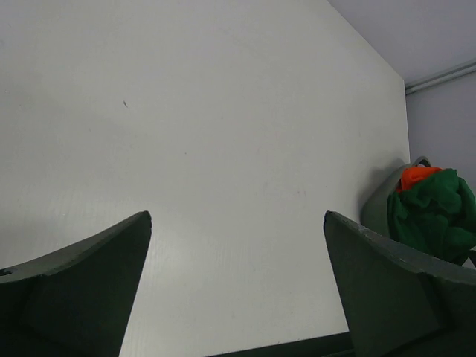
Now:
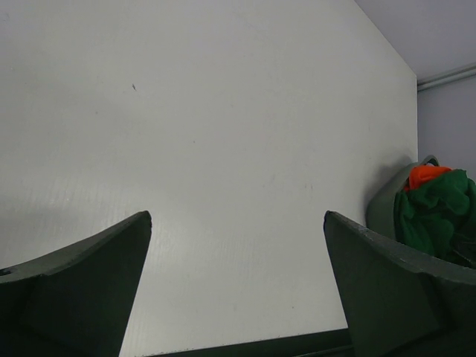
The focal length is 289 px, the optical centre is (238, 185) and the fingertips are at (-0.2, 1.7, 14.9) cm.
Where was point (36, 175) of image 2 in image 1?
[33, 192]
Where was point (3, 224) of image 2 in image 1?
[1, 241]
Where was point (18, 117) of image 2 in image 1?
[13, 138]
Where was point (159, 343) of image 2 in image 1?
[159, 354]
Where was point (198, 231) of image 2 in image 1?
[193, 240]
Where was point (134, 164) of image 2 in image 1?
[129, 178]
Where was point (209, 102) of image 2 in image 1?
[200, 115]
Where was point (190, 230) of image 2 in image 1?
[186, 239]
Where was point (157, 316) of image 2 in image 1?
[156, 326]
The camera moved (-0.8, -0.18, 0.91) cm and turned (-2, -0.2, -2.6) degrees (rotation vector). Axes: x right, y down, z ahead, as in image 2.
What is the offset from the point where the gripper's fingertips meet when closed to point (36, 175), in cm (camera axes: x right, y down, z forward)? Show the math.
Match in image 1: (33, 192)
Lens distortion: small
With the camera's turn undone = (33, 192) rotated by (2, 0.2, 2.6) degrees = (35, 173)
Disparity in y = 173 - 175 = -2 px, too small to triangulate
Depth by eye ≈ 24.4 cm
Right of the camera ≈ -17.3 cm
Down from the camera ≈ -0.9 cm
From the fingertips = (right, down, depth) - fingertips = (-17.3, -0.9, 24.4) - (-0.2, 1.7, 14.9) = (-17.1, -2.6, 9.5) cm
Would the fingertips close on that exact spot? no
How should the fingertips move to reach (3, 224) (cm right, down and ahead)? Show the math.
Match in image 1: (1, 241)
Lens distortion: small
With the camera's turn undone = (1, 241) rotated by (2, 0.2, 2.6) degrees = (2, 220)
Disparity in y = 220 - 224 = -4 px, too small to triangulate
Depth by eye ≈ 22.8 cm
Right of the camera ≈ -18.9 cm
Down from the camera ≈ 3.1 cm
From the fingertips = (right, down, depth) - fingertips = (-18.9, 3.1, 22.8) - (-0.2, 1.7, 14.9) = (-18.7, 1.4, 7.9) cm
Would the fingertips close on that exact spot? no
